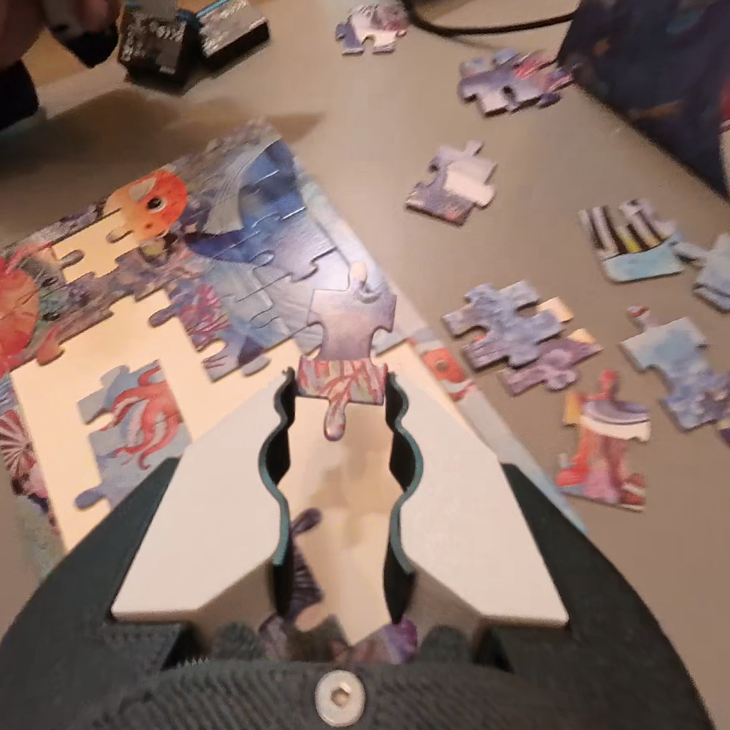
What depth does the camera see the spot at (505, 513) at? Give it in millimeters. Digits only. 79
Give the depth of the spot at (553, 348) relative to the camera. Give it in millimeters. Digits only. 205
Could you estimate how far the spot at (233, 337) is from the camera? Give it in millimeters. Digits only. 216
What depth does the camera see the spot at (118, 442) at? Give it in millimeters. Digits only. 194
What's the z-distance of the spot at (312, 498) from the camera? Give it in millimeters. Digits only. 179
